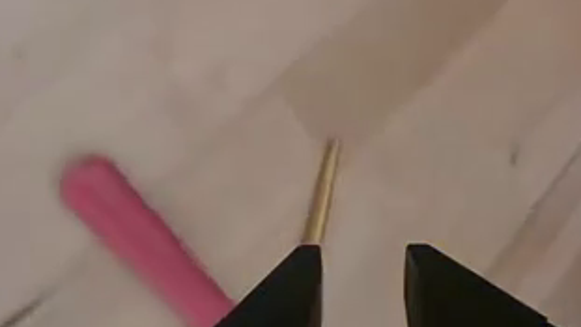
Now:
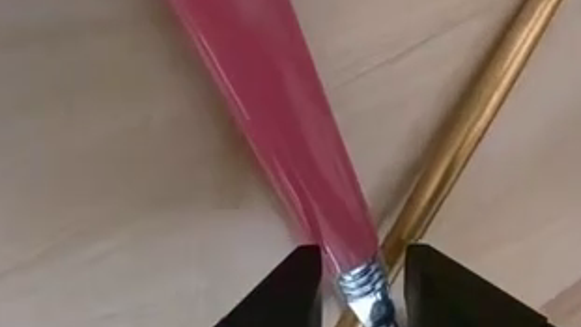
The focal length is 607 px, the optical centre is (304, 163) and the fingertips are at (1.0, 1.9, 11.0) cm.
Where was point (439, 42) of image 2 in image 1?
[276, 241]
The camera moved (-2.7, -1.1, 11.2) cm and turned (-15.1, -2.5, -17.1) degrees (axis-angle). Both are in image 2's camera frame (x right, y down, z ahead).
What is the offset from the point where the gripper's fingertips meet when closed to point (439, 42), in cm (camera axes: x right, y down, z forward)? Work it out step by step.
In image 1: (276, 241)
Lens distortion: small
Without the rotation = (276, 241) rotated by (15.1, 2.5, 17.1) degrees = (304, 75)
Parallax in x = 304 - 439 = -135 px
Pixels from centre = 304 - 304 = 0 px
Depth = (focal length * move right - pixels from centre * move ahead) / parallax = (607 * (-2.7) - 0 * 11.2) / (-135) = (-1638.9 - 0) / (-135) = -1638.9 / (-135) = 12.1 cm
Right of the camera = (x - centre x) * depth / focal length = (439 - 304) * 12.1 / 607 = 2.7 cm
Down from the camera = (y - centre y) * depth / focal length = (42 - 163) * 12.1 / 607 = -2.4 cm
From the fingertips = (right, down, depth) - fingertips = (2.7, -2.4, 12.1) - (1.0, 1.9, 11.0) = (1.7, -4.3, 1.1) cm
Is that point where the fingertips would close? no
